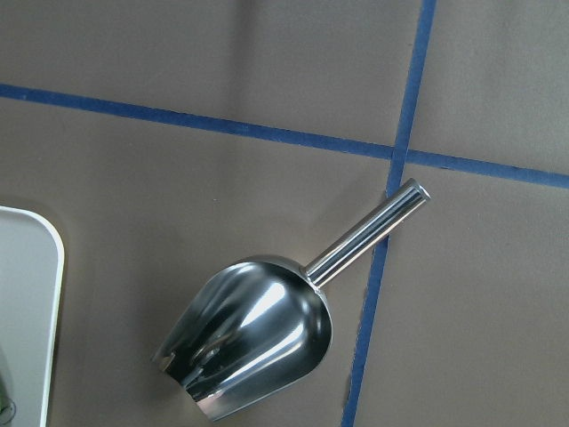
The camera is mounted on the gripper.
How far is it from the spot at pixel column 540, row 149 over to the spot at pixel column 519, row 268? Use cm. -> Approximately 9.1 centimeters.
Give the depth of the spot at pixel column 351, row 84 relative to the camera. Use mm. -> I'd say 307 millimeters.
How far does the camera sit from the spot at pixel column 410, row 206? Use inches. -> I'd say 10.2 inches.
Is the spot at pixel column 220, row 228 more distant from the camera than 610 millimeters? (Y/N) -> N.
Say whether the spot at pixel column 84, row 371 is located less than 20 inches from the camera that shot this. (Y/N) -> Y.
